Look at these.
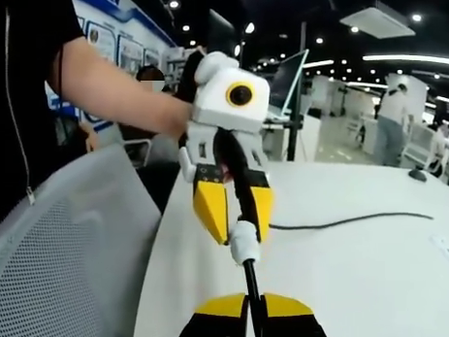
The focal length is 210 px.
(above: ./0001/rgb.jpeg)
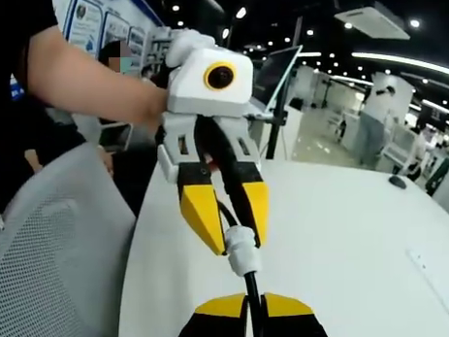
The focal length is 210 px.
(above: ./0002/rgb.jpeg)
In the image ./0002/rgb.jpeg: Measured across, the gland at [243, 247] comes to 1.9cm.
